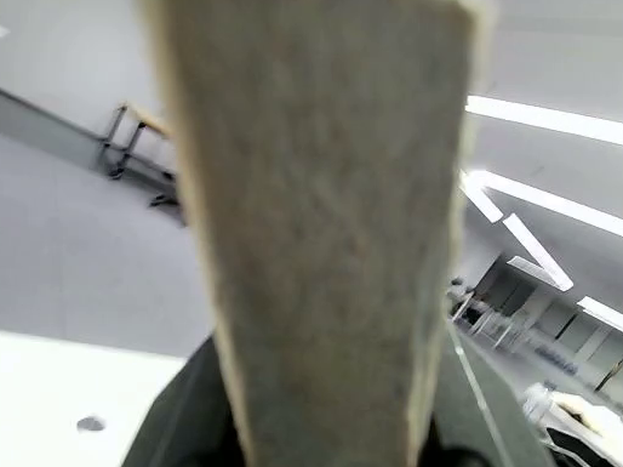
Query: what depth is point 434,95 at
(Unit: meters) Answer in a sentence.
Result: Along the camera's viewing axis, point 434,95 is 0.046 m out.
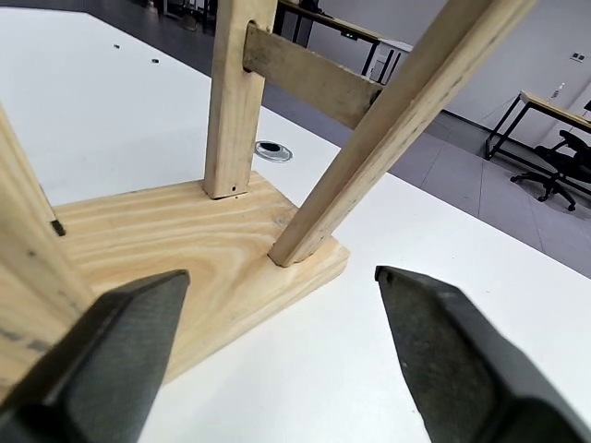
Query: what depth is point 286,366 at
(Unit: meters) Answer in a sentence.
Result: Along the camera's viewing axis, point 286,366 is 0.176 m out.
